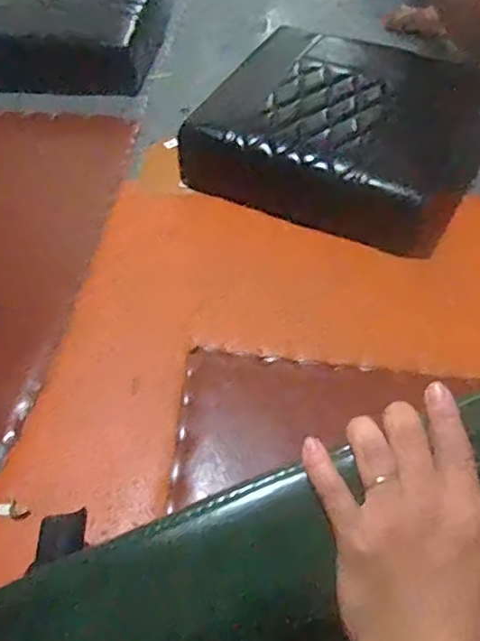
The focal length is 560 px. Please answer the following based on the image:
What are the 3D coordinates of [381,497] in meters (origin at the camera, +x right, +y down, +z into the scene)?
(0.079, 0.102, 0.320)

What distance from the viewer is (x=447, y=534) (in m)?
0.304

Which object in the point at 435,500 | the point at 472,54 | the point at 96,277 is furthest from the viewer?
the point at 472,54

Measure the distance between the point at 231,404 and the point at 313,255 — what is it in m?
0.405

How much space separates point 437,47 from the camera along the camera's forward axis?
156.1 cm

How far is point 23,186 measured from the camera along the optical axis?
1324 millimetres

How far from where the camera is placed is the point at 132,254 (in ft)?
3.860

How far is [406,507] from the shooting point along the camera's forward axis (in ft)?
1.032

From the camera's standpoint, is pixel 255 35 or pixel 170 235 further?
pixel 255 35

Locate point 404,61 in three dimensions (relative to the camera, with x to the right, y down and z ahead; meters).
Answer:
(0.365, -0.573, 1.376)

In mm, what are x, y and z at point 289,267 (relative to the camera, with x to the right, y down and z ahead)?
(96, -101, 1180)

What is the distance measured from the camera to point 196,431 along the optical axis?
900mm

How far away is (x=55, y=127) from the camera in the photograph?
4.639ft

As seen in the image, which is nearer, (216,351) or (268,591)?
(268,591)

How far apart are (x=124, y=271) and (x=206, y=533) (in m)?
0.628

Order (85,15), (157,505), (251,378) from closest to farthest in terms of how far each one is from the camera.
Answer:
(157,505), (251,378), (85,15)

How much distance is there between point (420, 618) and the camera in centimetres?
28.4

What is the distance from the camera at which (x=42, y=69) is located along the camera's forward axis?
63.55 inches

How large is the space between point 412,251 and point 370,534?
36.56 inches

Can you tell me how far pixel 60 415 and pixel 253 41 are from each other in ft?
3.976

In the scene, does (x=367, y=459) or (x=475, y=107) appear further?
(x=475, y=107)

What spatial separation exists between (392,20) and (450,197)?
73.0 centimetres

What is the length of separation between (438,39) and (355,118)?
0.557 meters
